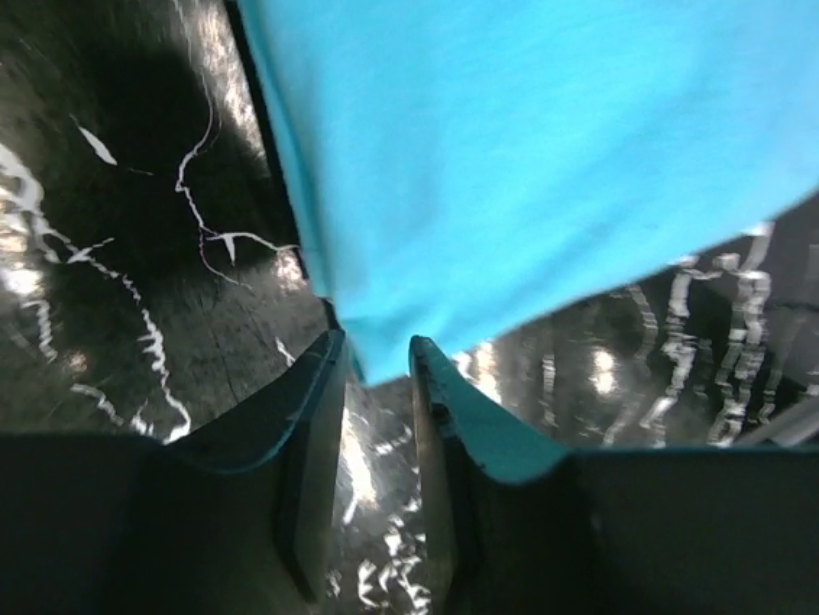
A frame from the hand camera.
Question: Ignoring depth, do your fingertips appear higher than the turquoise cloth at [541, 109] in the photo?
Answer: no

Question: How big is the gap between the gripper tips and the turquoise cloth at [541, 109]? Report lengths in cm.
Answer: about 7.7 centimetres

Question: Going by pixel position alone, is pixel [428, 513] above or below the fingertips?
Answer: below

